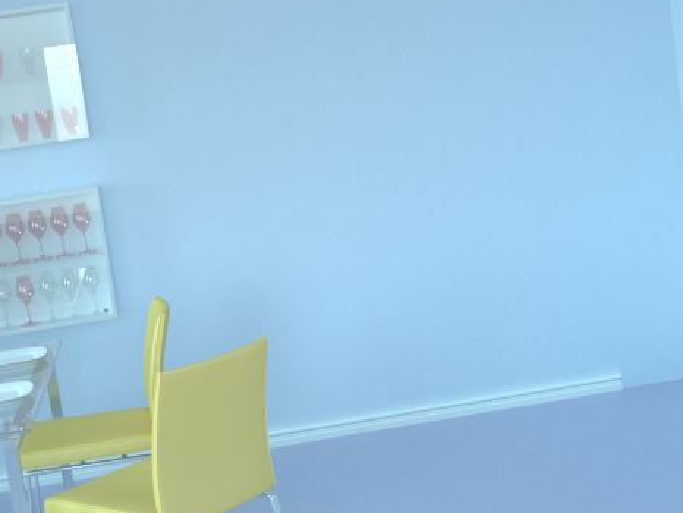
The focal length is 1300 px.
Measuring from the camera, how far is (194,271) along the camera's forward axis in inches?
180

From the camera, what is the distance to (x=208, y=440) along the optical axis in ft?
9.45

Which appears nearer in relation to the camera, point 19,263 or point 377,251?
point 19,263

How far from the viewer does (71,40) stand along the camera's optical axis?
425 centimetres

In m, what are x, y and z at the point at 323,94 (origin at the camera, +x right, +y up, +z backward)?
(-0.07, 0.57, -4.56)

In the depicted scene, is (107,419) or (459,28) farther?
(459,28)

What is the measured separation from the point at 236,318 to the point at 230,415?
1.69 m

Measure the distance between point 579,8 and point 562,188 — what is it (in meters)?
0.64

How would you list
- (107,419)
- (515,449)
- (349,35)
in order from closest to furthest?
(107,419) < (515,449) < (349,35)

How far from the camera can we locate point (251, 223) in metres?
4.57

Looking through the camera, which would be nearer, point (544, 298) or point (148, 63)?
point (148, 63)

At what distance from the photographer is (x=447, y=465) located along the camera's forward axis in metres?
4.19

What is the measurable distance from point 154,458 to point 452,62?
2286 mm

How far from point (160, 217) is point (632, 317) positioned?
5.78 ft

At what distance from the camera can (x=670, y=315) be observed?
4848mm

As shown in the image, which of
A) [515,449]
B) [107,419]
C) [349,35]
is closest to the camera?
[107,419]

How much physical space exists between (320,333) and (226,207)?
56 centimetres

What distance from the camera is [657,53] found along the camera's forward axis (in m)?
4.73

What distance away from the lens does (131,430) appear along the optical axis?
3629mm

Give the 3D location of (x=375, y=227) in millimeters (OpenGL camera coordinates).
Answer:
(121, 102, -4645)

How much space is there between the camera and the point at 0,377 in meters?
3.51

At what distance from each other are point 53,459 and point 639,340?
232cm

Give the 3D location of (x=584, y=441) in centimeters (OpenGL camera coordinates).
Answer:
(78, -60, -425)
